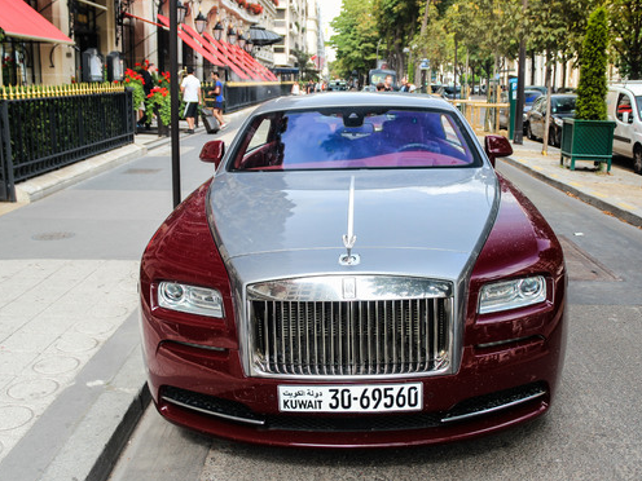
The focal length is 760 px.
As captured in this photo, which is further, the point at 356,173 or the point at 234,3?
the point at 234,3

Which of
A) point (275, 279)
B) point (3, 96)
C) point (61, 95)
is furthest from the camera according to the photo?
point (61, 95)

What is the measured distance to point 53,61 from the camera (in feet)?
59.3

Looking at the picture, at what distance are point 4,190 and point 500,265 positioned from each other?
826 cm

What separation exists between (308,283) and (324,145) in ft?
6.47

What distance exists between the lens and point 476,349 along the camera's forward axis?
311cm

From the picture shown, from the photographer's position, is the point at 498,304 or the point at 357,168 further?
the point at 357,168

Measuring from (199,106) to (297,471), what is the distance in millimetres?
20699

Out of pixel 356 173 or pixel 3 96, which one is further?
pixel 3 96

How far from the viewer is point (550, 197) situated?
12.3 metres

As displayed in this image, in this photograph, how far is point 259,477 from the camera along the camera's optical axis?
131 inches

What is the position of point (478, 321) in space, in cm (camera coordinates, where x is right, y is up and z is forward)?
(65, -33, 311)

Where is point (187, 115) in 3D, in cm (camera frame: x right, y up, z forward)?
(-390, 364, 2229)

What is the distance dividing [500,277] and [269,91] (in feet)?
161

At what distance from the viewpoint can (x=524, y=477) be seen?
10.7ft

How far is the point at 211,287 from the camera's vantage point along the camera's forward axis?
3.22 meters

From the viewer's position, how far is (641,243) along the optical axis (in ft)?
28.3

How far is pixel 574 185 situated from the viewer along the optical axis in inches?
512

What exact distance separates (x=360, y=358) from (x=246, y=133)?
2.42 m

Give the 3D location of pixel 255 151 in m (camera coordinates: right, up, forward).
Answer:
(-0.43, 0.58, 4.99)

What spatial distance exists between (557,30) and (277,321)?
1692cm

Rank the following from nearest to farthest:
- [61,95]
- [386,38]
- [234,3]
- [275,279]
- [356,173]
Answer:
[275,279] → [356,173] → [61,95] → [234,3] → [386,38]

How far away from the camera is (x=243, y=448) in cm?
361
